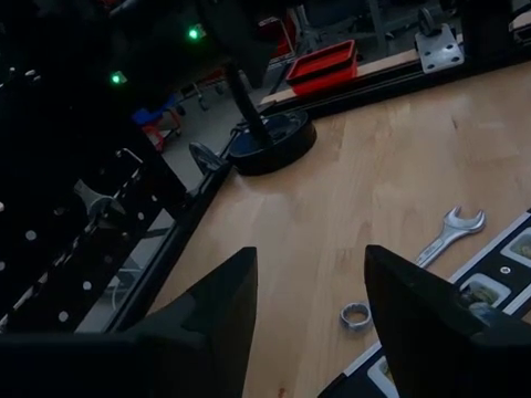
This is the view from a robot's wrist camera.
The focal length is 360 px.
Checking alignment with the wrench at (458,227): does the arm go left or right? right
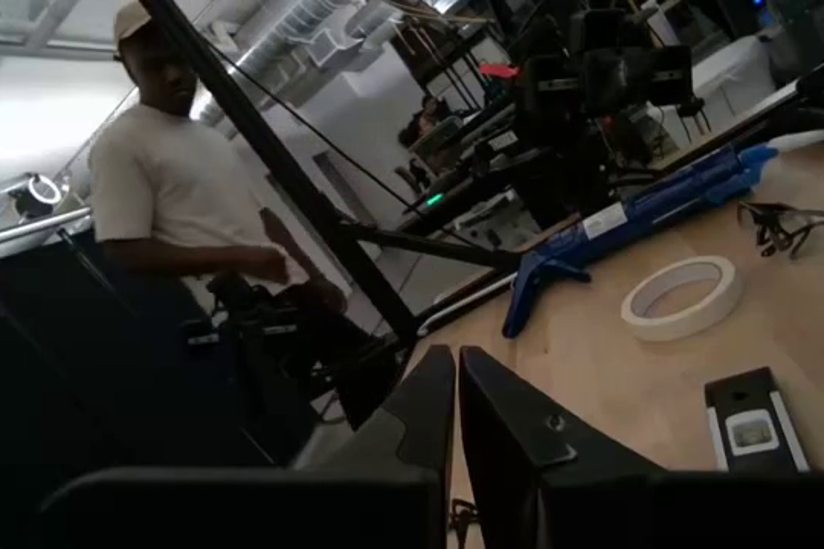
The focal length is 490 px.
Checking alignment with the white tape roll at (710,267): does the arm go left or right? right
